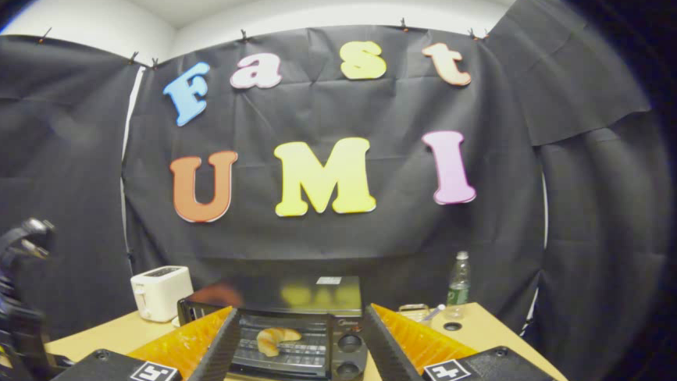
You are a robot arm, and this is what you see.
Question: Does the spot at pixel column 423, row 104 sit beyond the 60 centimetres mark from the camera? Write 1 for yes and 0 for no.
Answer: 1

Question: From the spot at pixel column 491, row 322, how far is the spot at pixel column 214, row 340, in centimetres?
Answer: Approximately 78.1 centimetres.

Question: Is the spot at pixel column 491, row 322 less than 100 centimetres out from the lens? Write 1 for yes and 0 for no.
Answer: 1

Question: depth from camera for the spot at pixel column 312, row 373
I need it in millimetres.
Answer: Approximately 343 millimetres.

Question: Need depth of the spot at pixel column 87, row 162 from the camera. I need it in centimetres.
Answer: Approximately 66.4 centimetres.

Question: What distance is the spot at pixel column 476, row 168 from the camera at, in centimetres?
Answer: Approximately 88.3 centimetres.

